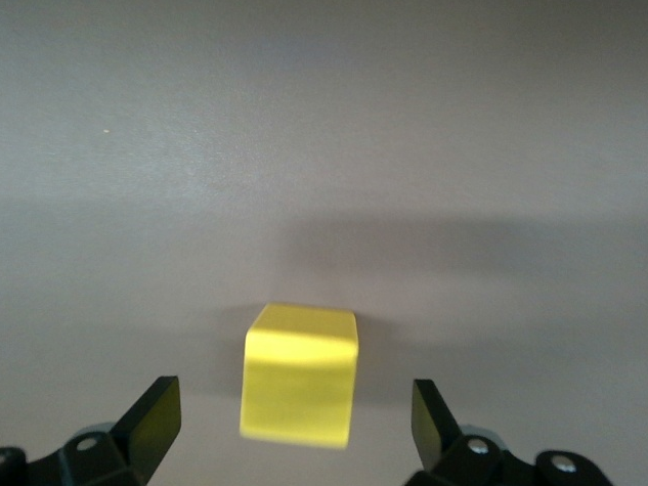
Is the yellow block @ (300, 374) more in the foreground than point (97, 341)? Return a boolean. true
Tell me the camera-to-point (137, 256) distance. ~222 millimetres
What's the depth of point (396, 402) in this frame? ~225 millimetres
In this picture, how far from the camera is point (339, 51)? ~205 millimetres
